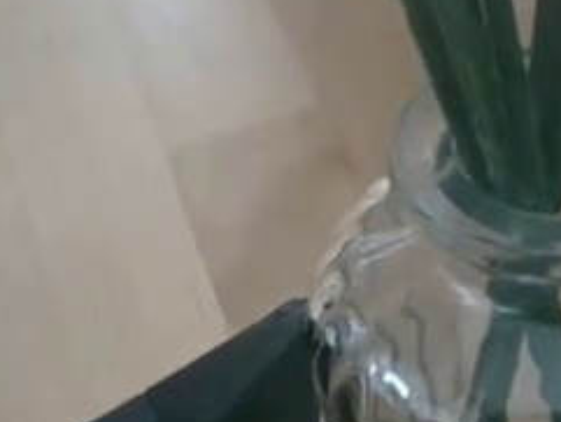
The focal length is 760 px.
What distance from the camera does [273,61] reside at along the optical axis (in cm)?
24.5

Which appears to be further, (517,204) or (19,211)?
(19,211)

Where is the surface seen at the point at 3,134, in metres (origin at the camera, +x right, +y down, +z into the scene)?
(-0.075, -0.021, 0.234)

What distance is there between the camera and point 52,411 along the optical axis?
0.184 meters

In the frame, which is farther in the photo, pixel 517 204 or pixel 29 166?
pixel 29 166

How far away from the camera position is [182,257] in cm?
20.6

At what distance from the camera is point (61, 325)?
0.197 metres

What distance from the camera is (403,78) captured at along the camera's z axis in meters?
0.239

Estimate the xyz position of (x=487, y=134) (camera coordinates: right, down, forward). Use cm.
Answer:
(2.3, -0.9, 8.3)

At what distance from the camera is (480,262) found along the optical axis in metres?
0.083

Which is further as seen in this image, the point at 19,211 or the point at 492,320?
the point at 19,211

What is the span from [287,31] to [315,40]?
0.033 ft

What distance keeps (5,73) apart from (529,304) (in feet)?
0.671

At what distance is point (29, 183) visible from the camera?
22.3 centimetres

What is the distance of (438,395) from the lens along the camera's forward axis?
0.083 m

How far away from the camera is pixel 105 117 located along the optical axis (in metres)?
0.236

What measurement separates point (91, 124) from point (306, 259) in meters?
0.077

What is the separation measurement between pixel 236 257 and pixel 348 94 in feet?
0.215

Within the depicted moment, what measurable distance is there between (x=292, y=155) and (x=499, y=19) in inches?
5.78

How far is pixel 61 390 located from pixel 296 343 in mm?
110

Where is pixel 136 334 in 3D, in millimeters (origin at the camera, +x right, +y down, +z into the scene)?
(-33, 30, 194)
